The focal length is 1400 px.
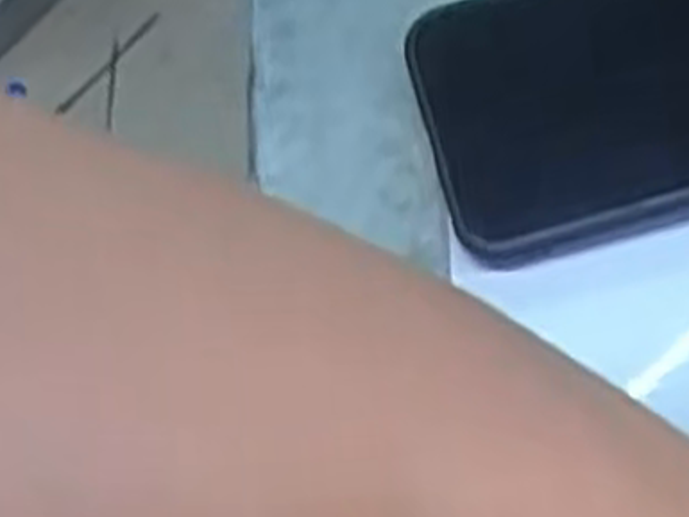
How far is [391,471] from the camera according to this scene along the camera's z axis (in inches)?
6.70

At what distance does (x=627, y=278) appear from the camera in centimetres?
38.3

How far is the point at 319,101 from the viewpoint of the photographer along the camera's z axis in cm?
40.1

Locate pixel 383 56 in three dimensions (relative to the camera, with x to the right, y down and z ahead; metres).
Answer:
(0.012, -0.057, 0.396)

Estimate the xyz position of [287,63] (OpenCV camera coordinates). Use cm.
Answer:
(-1.6, -5.5, 40.4)

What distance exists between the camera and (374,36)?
0.399 metres

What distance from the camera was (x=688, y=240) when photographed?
1.229 ft

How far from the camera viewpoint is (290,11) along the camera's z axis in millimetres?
404

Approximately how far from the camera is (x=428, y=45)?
0.388 m

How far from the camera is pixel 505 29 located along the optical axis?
1.271 ft

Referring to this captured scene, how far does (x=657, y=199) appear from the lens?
1.194 feet
